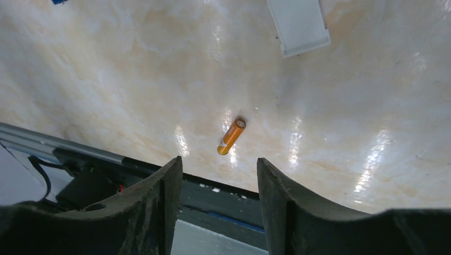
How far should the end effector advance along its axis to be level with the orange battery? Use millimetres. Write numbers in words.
thirty-nine millimetres
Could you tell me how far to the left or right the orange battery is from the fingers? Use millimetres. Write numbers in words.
right: nine millimetres
